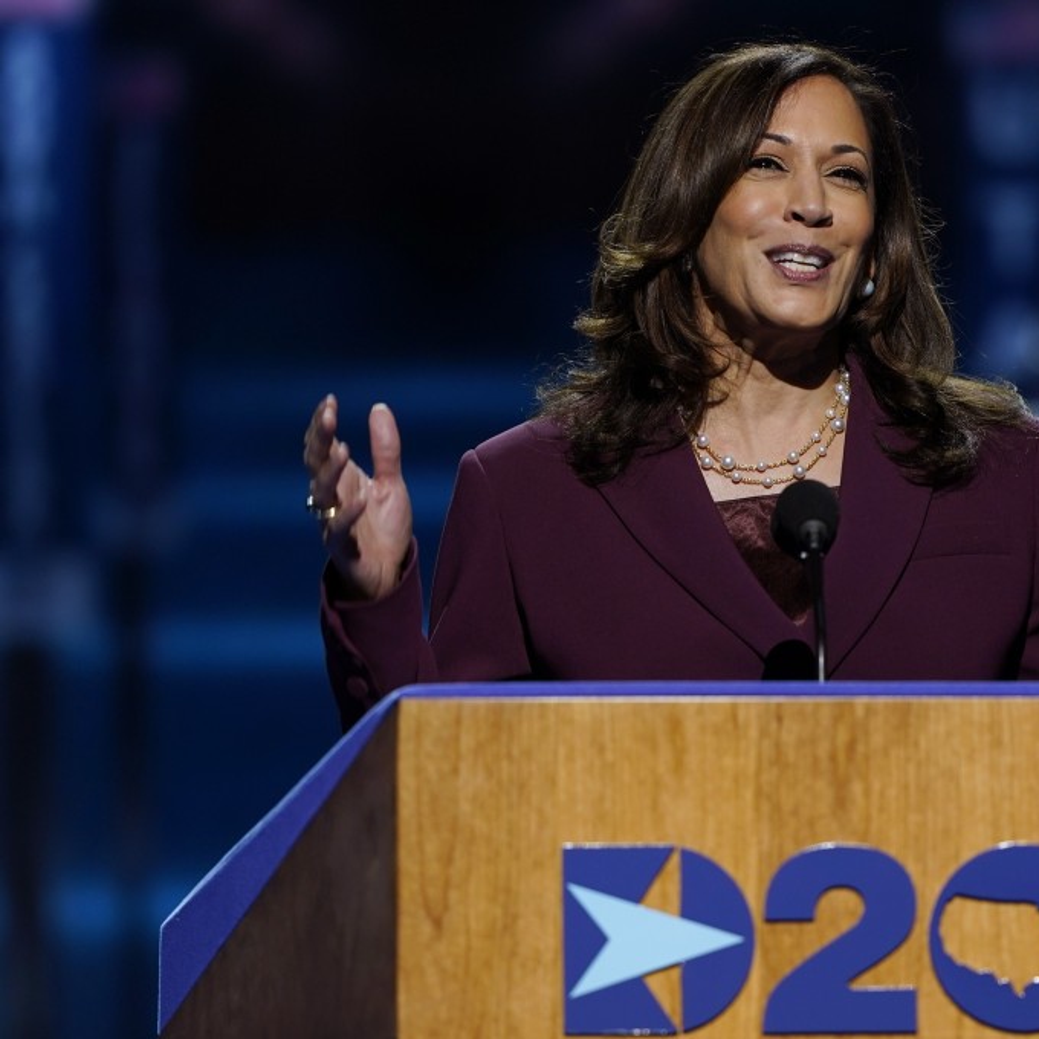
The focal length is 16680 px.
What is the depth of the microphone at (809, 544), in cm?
1048.4
